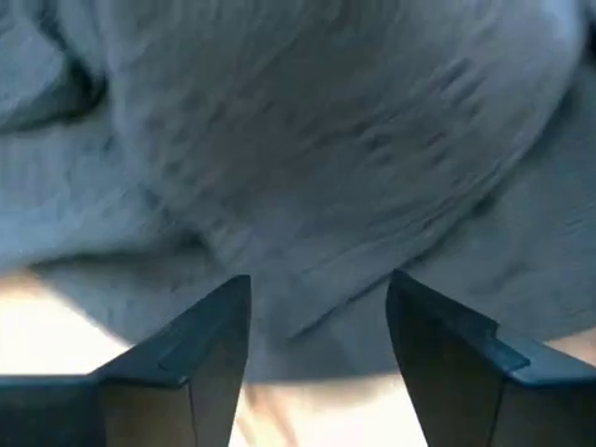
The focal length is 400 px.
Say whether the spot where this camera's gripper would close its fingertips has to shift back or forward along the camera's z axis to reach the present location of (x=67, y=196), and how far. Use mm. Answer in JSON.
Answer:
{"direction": "forward", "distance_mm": 28}

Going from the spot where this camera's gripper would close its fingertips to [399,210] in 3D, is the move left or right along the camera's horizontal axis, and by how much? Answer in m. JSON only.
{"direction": "right", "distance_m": 0.023}

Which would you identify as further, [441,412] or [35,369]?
[35,369]

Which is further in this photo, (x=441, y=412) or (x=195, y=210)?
(x=195, y=210)

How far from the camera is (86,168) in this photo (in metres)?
0.137

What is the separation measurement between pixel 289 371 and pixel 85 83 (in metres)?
0.119

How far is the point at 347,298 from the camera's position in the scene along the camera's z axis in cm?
12.3

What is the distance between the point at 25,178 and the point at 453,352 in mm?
149

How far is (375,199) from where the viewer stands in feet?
0.393

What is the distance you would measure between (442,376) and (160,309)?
9.1 centimetres

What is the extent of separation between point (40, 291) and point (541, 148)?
171mm

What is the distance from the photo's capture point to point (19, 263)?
13.6cm

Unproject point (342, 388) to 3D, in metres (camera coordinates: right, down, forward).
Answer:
(0.013, 0.050, 0.122)

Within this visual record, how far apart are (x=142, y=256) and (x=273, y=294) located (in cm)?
4.7

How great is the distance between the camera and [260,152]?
119 mm

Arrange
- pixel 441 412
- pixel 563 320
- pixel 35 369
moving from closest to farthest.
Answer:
pixel 441 412 → pixel 563 320 → pixel 35 369

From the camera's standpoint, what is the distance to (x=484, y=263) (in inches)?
4.73

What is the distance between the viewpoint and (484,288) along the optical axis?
12.0 centimetres

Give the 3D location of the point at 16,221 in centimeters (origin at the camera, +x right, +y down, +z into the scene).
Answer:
(-10.0, -0.1, 13.8)

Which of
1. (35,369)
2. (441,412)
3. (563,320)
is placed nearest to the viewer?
(441,412)

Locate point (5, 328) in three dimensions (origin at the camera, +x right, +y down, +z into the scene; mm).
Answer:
(-104, 37, 139)

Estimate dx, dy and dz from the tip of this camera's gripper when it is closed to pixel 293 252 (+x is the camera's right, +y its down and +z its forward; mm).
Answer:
(-8, -10, 17)

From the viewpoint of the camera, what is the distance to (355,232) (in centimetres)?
12.4

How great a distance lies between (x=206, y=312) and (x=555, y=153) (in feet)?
0.361

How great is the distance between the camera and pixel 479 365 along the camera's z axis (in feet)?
0.214

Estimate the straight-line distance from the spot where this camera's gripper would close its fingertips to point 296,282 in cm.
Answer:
1.8

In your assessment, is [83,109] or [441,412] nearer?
[441,412]
